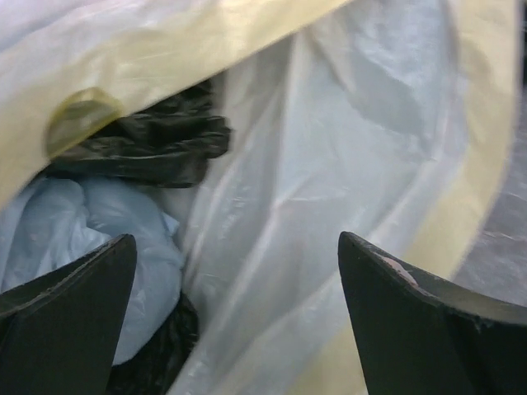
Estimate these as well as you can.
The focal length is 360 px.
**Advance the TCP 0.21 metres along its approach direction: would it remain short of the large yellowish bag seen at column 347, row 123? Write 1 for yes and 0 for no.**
0

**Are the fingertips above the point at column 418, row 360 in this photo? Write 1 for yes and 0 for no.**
1

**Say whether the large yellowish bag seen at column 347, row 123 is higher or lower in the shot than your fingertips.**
higher

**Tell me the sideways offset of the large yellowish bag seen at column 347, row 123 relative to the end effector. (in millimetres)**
right: 66

